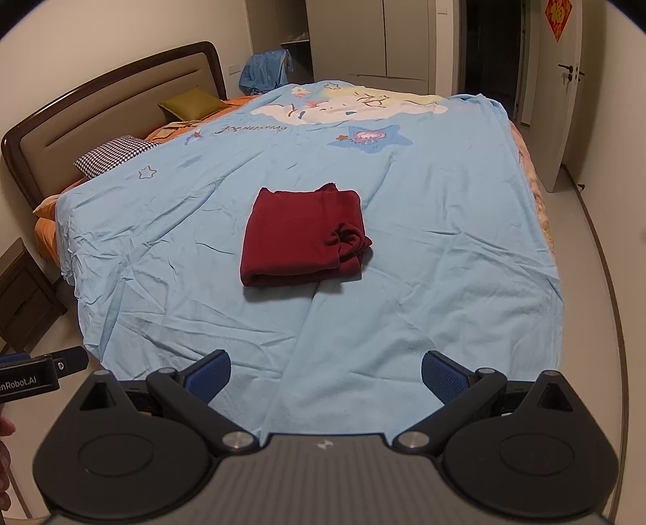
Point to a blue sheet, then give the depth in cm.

(423, 250), 54.9cm

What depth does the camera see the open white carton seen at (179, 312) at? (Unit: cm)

no open white carton in view

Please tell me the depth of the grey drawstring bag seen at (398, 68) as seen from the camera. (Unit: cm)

not visible

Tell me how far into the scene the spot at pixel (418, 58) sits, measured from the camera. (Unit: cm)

215.8cm

